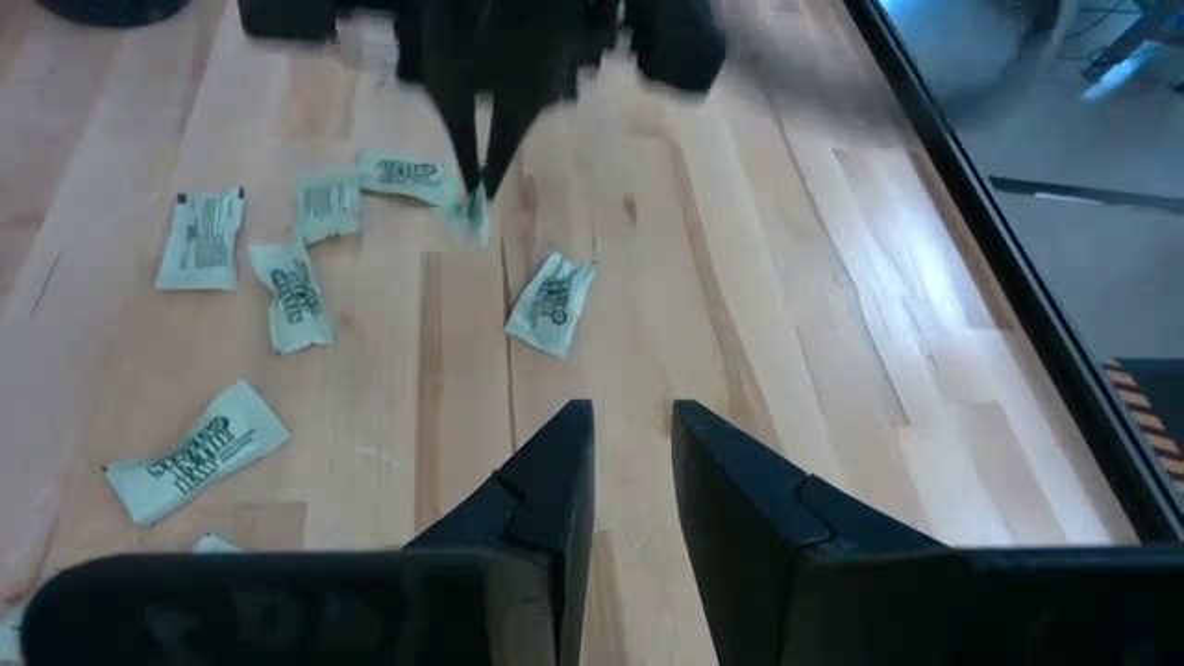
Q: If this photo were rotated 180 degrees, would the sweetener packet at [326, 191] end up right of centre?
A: Yes
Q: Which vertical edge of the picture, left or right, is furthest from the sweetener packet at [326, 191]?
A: Right
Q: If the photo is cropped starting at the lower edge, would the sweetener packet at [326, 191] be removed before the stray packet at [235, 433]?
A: No
